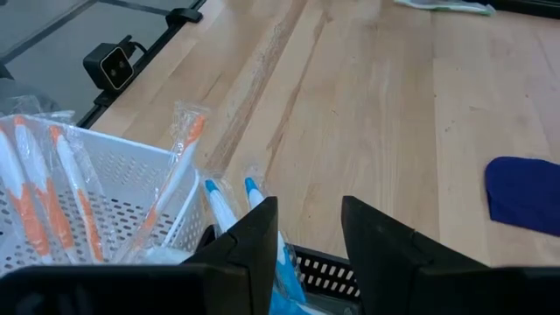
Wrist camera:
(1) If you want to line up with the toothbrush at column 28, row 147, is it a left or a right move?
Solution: Left.
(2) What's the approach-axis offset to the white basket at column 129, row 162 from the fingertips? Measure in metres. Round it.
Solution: ~0.13 m.
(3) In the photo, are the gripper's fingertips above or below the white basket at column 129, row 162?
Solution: Below.
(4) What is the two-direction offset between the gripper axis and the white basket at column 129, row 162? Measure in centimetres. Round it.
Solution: Left 14 cm and down 3 cm.
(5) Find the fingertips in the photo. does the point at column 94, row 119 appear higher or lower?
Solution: Higher.
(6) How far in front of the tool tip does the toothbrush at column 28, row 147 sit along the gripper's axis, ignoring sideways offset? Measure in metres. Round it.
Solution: ~0.12 m.
